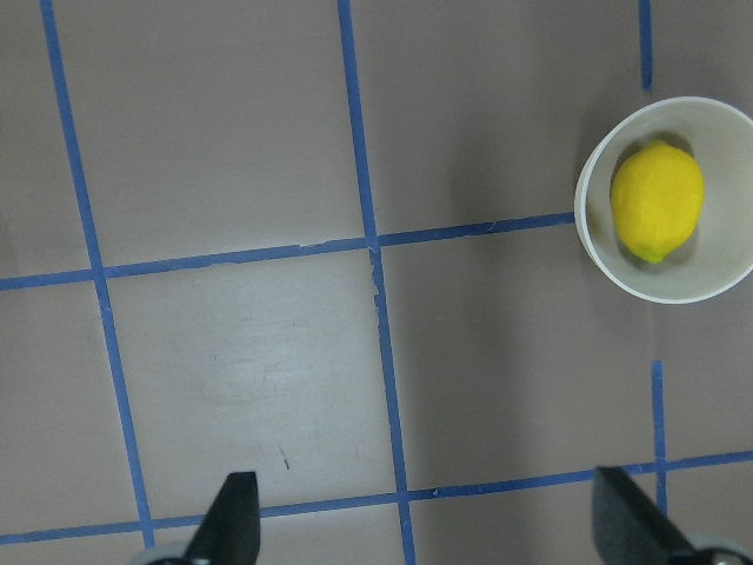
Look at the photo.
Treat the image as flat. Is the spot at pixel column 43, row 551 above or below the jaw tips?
below
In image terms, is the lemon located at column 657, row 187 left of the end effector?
no
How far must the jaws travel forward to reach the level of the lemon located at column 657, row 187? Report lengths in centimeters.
26.3 cm
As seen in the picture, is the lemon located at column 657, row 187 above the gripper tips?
yes
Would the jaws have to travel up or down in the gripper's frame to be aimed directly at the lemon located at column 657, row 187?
up
